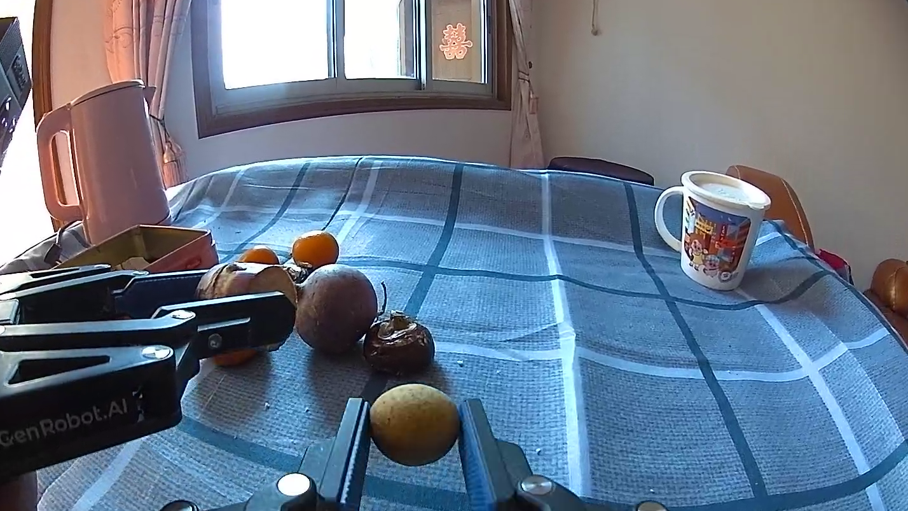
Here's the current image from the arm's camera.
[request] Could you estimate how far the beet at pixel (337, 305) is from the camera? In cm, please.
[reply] 20.1
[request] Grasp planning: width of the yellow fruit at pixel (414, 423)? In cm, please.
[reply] 2.6
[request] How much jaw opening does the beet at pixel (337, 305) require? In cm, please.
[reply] 4.3
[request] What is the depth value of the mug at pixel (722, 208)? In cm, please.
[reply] 25.3
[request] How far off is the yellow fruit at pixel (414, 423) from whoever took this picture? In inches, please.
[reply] 4.2
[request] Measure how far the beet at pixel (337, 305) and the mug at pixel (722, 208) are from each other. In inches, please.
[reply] 12.9
